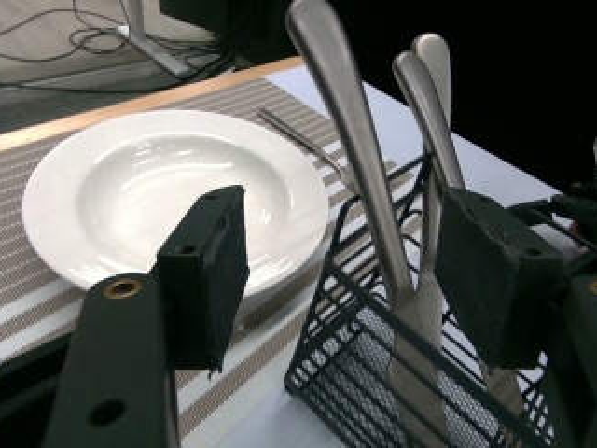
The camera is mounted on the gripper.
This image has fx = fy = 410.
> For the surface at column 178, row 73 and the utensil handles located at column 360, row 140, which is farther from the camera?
The surface at column 178, row 73
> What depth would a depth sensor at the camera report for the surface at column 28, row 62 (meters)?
1.696 m
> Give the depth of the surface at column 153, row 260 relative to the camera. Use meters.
0.282 m
